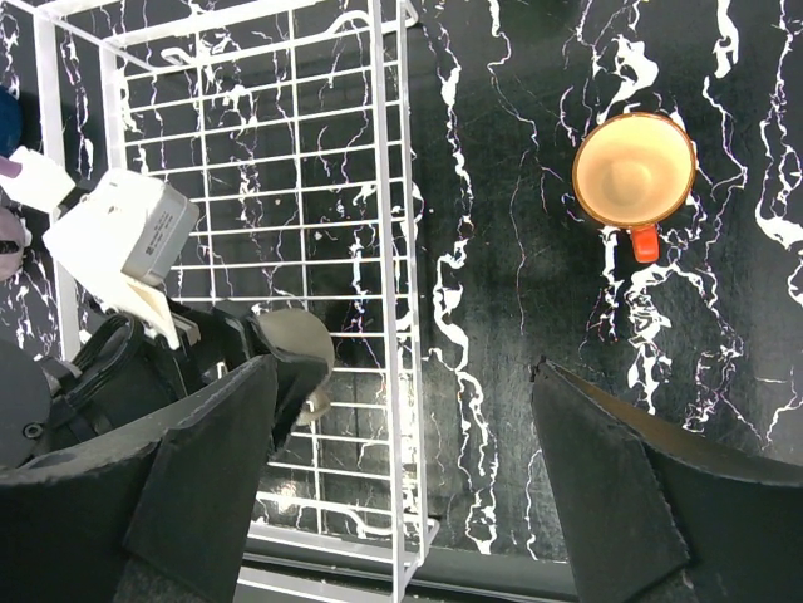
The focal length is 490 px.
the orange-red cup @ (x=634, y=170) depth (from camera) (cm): 28
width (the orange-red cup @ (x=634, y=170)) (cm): 6
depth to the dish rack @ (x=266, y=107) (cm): 42
